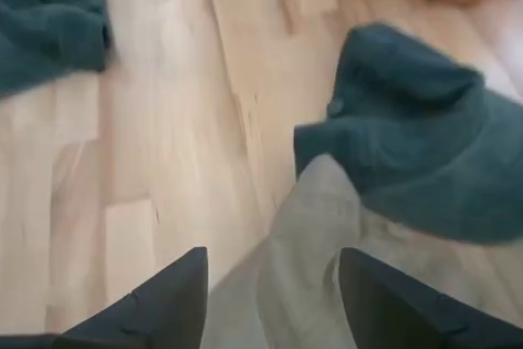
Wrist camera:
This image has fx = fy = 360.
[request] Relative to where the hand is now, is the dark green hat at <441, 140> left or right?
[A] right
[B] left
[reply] [A] right
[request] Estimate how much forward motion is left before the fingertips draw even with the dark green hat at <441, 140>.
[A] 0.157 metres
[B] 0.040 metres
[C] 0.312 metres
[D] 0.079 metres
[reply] [A] 0.157 metres
